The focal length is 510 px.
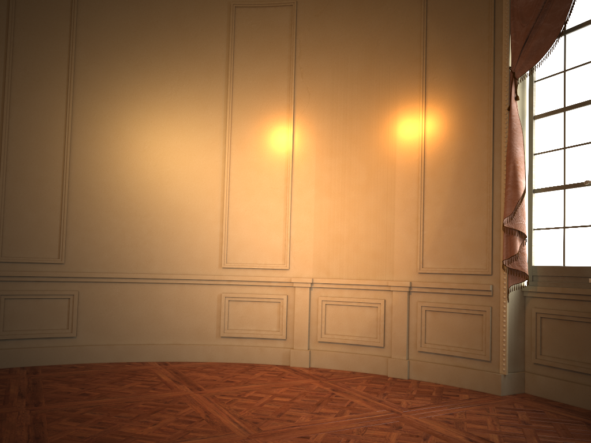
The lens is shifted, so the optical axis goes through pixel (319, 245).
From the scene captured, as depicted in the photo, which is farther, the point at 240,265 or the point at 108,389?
the point at 240,265

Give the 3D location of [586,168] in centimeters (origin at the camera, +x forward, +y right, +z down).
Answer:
(389, 203, -58)

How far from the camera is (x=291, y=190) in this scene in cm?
526

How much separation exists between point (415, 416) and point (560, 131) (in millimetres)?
2506

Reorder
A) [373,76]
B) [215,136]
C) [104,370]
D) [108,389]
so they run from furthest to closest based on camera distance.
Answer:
[215,136] > [373,76] > [104,370] > [108,389]

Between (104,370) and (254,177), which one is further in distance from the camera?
(254,177)

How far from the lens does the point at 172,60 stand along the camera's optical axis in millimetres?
5361

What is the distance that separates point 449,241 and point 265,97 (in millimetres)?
2443

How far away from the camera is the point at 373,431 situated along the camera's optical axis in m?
3.12

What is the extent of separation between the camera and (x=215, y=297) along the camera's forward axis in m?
5.30

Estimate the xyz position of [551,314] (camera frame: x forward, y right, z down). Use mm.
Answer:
(4067, 1846, 553)

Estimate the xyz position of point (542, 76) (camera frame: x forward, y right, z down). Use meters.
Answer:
(4.26, 1.86, -1.41)

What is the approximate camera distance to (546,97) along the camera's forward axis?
4.21 metres

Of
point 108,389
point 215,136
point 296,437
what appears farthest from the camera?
point 215,136

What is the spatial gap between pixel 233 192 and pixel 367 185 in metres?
1.41

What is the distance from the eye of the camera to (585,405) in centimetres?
377

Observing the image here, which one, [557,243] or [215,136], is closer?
[557,243]

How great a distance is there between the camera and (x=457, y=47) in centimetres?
459

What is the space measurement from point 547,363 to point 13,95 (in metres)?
5.28

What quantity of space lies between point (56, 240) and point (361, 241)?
2.95 meters

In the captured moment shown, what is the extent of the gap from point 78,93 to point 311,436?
4.09m

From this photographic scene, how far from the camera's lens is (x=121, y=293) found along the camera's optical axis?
16.9 ft

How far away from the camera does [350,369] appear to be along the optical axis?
496 cm
